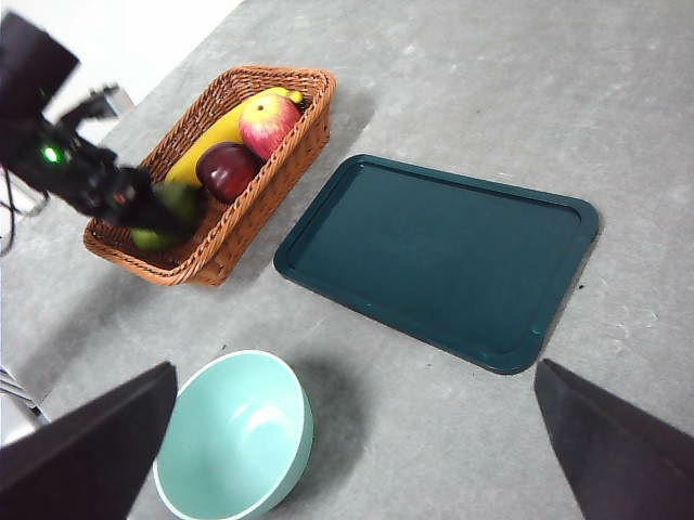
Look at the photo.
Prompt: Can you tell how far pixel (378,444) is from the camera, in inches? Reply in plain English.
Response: Depth: 14.0 in.

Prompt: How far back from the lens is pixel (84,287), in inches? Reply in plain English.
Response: Roughly 22.9 in from the viewpoint.

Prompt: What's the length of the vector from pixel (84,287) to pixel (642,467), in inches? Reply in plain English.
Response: Close to 24.4 in.

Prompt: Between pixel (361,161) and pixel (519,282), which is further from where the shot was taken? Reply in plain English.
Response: Pixel (361,161).

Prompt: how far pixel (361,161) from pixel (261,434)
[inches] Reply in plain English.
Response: It comes to 11.3 in.

